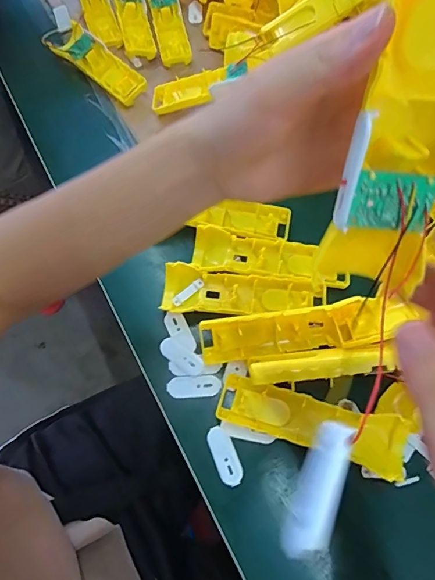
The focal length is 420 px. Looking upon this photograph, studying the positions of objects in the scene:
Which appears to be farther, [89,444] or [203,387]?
[89,444]

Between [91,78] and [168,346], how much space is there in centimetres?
38.7

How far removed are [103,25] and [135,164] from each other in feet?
1.545

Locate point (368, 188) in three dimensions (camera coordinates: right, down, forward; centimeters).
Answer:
(6.4, -4.3, 17.8)

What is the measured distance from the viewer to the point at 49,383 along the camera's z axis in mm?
1168

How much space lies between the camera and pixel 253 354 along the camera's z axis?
0.398m

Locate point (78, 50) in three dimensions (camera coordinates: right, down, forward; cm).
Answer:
(-18.9, -32.4, 56.7)

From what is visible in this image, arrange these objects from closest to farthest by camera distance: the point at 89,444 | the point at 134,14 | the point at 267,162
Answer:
the point at 267,162
the point at 89,444
the point at 134,14

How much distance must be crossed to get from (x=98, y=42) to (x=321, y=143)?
1.590 ft

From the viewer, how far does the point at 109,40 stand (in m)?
0.586

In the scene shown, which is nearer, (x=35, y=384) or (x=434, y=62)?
(x=434, y=62)

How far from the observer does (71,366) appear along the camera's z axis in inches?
46.73

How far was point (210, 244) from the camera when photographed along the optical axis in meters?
0.452

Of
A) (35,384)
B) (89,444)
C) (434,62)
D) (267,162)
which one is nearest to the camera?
(434,62)

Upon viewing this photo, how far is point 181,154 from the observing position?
0.227 meters

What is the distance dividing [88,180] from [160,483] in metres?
0.358

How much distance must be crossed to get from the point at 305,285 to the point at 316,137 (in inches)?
9.00

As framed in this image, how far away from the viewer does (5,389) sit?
3.798 feet

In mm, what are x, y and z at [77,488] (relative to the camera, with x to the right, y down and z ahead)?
(-143, 203, 428)

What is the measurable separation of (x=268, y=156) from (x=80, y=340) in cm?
110.2

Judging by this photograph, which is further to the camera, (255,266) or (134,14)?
(134,14)

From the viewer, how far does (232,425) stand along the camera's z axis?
38.0 cm

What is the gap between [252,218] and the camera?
467mm
